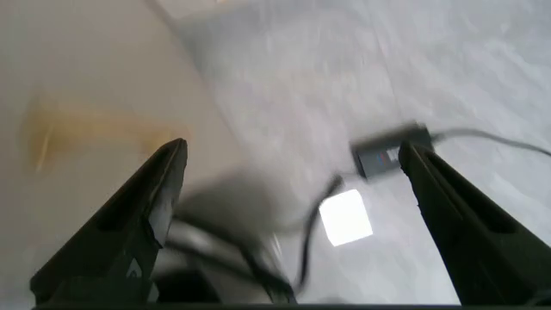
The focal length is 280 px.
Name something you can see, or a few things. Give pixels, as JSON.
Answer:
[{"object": "cable", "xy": [467, 133]}]

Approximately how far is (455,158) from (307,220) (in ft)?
1.419

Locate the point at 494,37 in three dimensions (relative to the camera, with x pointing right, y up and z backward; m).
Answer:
(0.596, 0.314, -0.756)

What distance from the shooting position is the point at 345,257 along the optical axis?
758 millimetres

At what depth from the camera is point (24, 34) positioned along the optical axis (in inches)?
20.79

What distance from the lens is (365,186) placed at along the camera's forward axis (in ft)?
2.457

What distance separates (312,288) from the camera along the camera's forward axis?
0.765 meters

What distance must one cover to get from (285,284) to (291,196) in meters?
0.245

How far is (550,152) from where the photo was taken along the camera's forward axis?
29.77 inches

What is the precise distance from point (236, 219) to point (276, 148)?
0.730 ft

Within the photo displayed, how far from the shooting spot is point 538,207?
76.0cm

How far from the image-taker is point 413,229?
0.753 meters

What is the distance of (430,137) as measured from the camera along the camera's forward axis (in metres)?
0.752

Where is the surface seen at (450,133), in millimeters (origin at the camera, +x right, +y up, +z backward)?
(474, 53, -752)

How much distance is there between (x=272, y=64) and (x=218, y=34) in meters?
0.167
